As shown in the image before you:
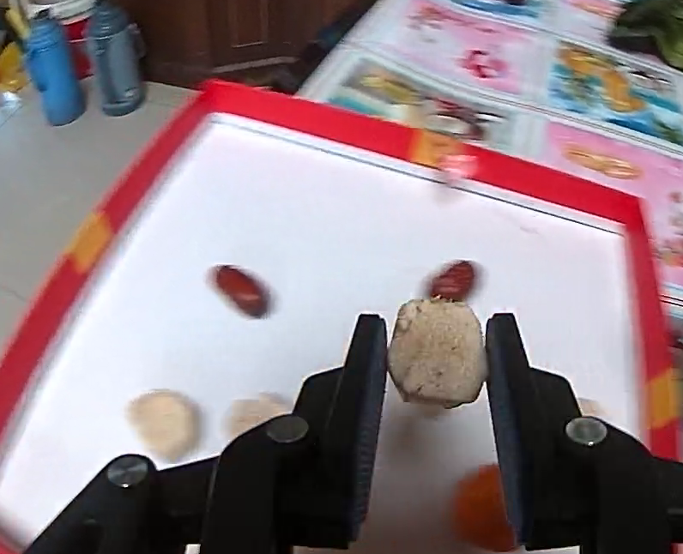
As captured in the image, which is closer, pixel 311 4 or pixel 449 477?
pixel 449 477

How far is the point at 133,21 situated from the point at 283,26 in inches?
19.89

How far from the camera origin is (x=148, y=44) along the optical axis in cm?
151.8

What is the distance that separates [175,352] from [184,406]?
34mm

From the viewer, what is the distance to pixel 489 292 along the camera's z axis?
24.7cm

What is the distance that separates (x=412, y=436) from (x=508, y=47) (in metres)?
0.360

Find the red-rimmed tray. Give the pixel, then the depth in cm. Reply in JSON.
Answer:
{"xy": [550, 195], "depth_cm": 27.5}

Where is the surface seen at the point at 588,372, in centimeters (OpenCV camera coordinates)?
(11.1, 4.7, 22.2)

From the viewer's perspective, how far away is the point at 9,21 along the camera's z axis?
1595mm

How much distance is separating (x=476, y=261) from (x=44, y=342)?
207mm

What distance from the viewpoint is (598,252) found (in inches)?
10.56

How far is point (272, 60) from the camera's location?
5.178 ft

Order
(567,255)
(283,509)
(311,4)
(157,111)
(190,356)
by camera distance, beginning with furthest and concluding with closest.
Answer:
(157,111) > (311,4) > (567,255) > (190,356) > (283,509)

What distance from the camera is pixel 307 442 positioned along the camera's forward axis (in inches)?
3.21

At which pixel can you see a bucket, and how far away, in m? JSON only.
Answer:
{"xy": [82, 58], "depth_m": 1.450}

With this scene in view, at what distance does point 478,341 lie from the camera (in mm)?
111

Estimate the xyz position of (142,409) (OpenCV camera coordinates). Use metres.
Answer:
(-0.074, 0.050, 0.182)

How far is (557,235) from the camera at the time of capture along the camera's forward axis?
0.273 meters

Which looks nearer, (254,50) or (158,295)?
(158,295)
